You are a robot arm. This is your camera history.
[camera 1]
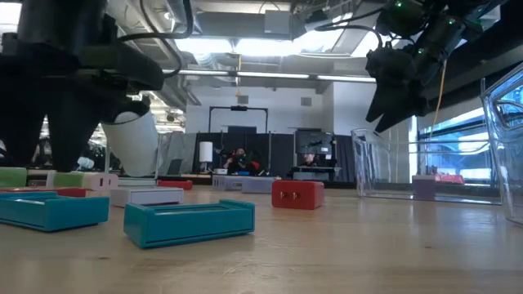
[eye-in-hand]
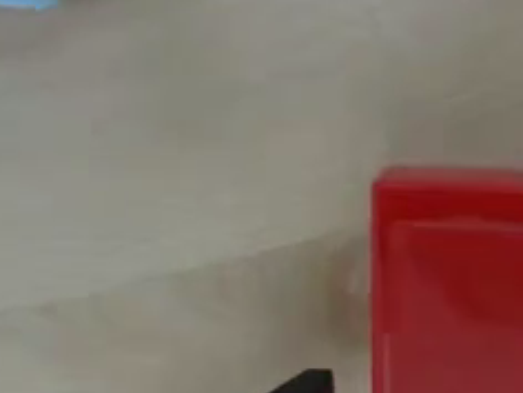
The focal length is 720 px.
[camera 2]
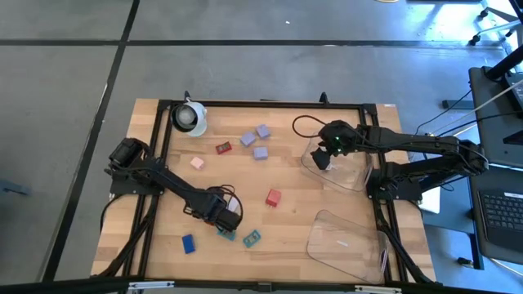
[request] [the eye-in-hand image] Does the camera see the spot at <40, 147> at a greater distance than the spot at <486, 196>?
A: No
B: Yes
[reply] B
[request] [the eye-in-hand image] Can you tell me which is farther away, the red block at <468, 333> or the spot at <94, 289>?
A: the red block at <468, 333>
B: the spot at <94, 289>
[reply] B
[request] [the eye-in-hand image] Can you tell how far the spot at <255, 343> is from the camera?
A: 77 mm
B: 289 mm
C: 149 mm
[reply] C
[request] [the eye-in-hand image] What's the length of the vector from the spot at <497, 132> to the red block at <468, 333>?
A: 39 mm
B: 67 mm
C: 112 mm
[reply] A
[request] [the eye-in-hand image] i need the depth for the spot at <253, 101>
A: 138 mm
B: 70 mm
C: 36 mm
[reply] A
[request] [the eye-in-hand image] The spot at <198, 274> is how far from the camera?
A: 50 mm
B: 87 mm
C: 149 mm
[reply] C
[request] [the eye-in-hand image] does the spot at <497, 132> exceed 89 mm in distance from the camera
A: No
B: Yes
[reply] B
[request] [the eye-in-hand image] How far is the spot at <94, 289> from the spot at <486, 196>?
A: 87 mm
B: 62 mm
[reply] A
